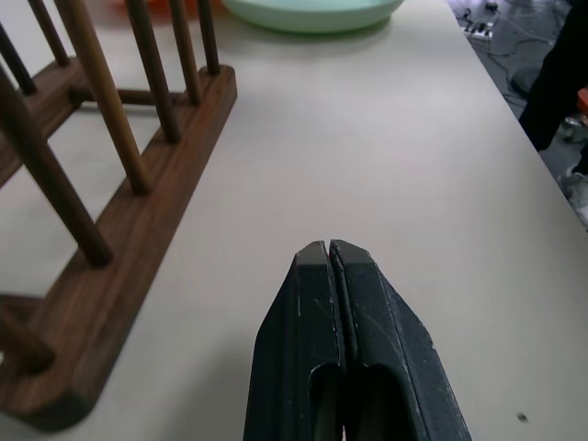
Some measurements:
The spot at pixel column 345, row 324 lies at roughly 66 mm from the camera.
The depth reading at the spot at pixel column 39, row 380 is 103 mm.
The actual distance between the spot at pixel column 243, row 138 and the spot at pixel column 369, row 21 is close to 186 mm.
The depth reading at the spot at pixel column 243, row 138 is 215 mm.
